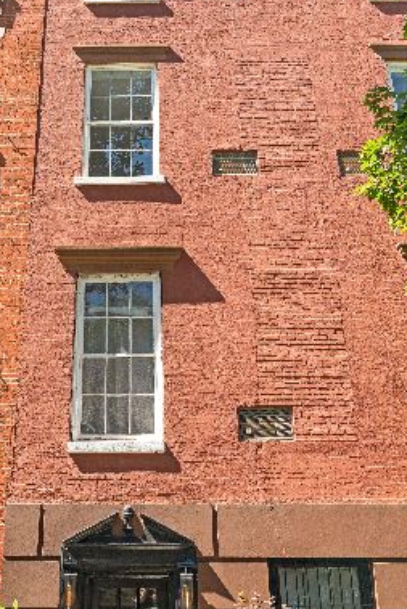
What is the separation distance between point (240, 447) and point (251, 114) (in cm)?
597

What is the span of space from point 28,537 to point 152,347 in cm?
338

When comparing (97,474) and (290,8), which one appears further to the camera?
(290,8)

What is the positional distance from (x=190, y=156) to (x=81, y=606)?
7.43 m

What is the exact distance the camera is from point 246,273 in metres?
13.4

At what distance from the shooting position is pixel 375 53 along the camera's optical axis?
15.2 meters

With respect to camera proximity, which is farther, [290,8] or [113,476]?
[290,8]

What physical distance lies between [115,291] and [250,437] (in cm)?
321

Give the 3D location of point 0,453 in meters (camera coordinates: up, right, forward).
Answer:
(-2.25, -3.08, 12.26)

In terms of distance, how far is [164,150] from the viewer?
1420 cm

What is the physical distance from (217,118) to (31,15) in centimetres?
448

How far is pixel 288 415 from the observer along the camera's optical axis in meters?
12.7

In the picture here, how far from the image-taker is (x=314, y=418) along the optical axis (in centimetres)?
1265

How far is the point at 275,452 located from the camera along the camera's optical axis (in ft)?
40.7

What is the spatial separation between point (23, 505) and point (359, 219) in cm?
716

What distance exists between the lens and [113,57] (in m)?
14.8

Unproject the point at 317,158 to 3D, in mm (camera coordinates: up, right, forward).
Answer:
(2604, 2019, 14190)

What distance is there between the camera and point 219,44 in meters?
15.0

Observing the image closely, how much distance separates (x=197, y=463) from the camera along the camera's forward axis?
1228cm

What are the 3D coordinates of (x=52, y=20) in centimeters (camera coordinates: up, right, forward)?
(564, -299, 1519)
